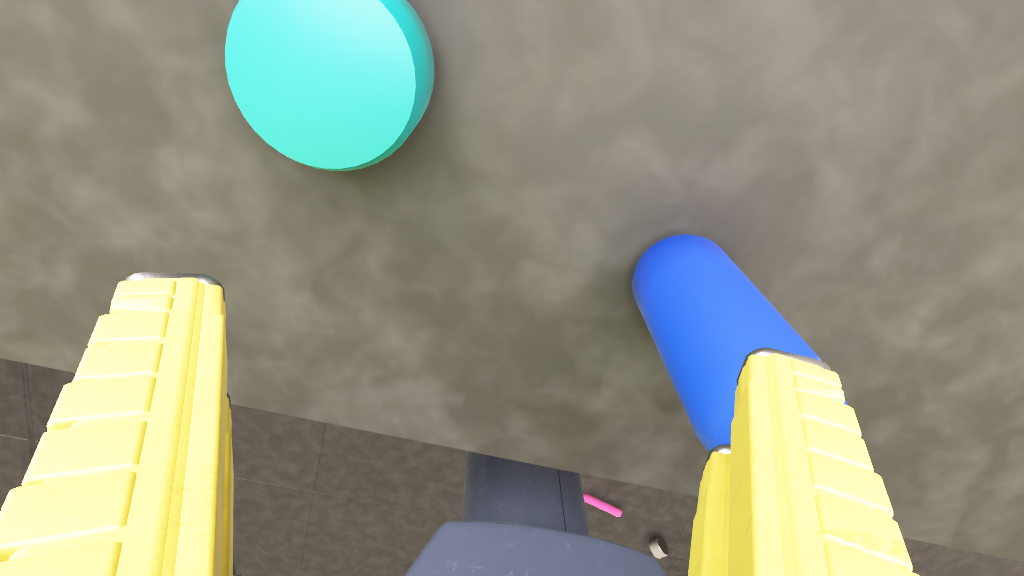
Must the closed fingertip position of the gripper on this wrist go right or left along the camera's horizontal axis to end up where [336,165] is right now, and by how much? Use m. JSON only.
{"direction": "left", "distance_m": 0.089}

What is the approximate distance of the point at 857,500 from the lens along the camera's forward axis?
9.2 cm

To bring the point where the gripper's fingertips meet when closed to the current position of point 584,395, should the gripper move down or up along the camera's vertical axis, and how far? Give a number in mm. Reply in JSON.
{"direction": "down", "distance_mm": 62}

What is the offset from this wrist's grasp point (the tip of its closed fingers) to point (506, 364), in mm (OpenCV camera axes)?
(3, 35, 300)

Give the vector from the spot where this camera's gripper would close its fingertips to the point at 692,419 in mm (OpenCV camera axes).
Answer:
(96, 40, 137)

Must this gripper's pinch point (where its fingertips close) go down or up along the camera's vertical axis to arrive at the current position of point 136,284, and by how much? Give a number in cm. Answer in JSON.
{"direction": "up", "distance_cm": 2.6}

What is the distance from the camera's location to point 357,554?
82.75 inches

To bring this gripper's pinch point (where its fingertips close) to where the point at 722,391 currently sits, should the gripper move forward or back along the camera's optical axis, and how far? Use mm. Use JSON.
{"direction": "forward", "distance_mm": 116}

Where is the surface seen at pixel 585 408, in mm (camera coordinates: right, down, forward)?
(60, 98, 465)

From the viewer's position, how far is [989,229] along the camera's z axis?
0.40 metres

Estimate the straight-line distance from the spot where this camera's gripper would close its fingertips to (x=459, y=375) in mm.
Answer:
309

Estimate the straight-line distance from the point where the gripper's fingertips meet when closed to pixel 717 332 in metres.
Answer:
0.18

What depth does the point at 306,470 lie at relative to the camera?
1.92 metres

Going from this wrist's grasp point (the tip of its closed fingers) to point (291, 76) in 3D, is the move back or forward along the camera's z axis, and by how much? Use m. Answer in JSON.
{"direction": "forward", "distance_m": 0.142}

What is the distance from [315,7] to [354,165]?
0.257 feet

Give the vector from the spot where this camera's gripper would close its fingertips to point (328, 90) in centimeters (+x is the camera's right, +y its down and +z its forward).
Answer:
(-8.6, -12.5, 14.5)

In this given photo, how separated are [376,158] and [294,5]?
0.267ft

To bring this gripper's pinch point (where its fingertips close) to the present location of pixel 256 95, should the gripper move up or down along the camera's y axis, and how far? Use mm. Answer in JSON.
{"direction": "up", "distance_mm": 124}

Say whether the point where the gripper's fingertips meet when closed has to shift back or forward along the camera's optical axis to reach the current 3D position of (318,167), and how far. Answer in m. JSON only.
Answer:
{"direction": "forward", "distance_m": 0.170}

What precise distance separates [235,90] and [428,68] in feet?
0.33
